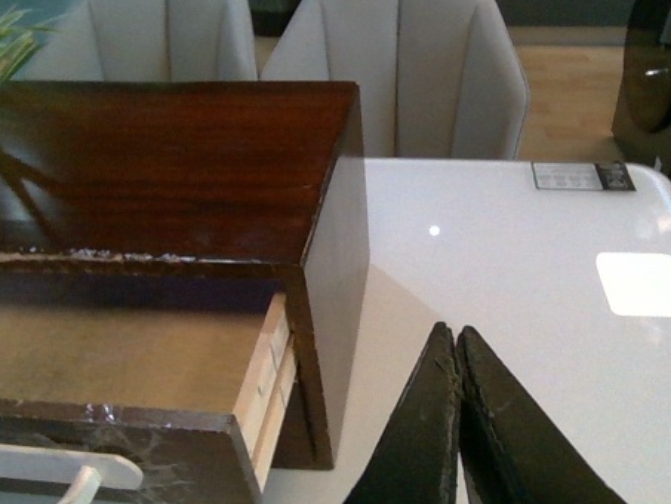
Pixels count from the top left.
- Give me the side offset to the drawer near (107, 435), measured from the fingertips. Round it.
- Should be 6in to the left.
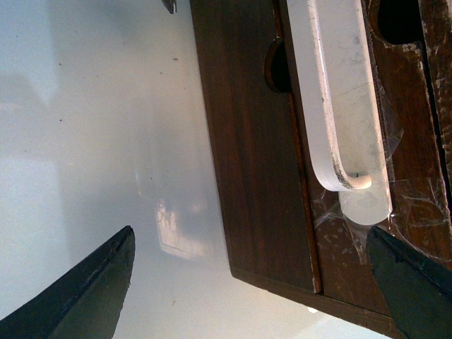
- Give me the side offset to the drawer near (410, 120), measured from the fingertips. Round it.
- Should be 3in to the right.
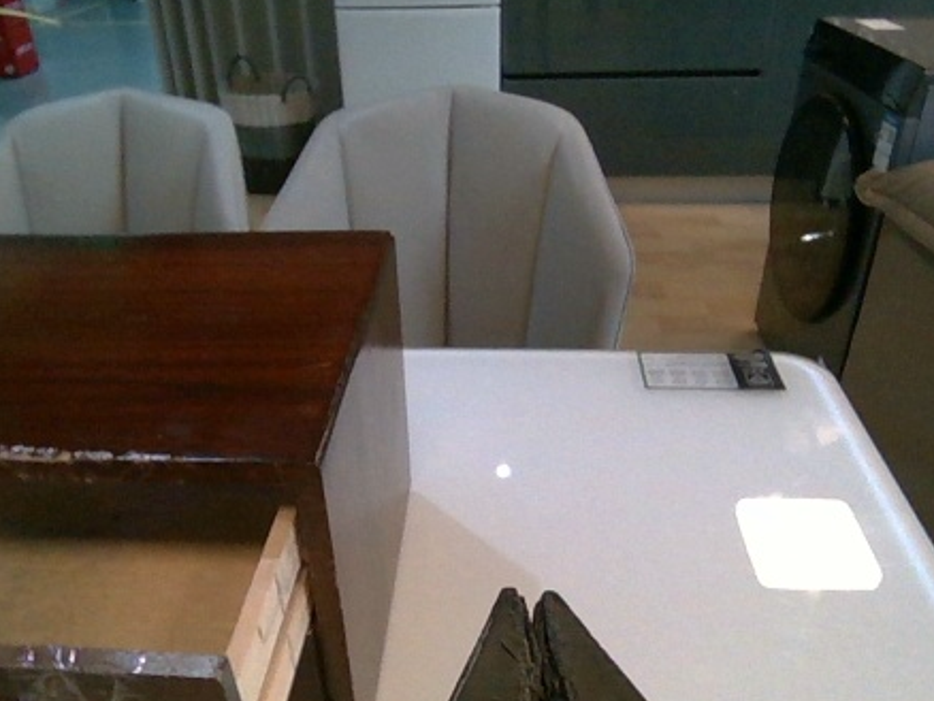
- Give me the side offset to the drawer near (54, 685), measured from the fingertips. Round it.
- Should be 6in to the left.
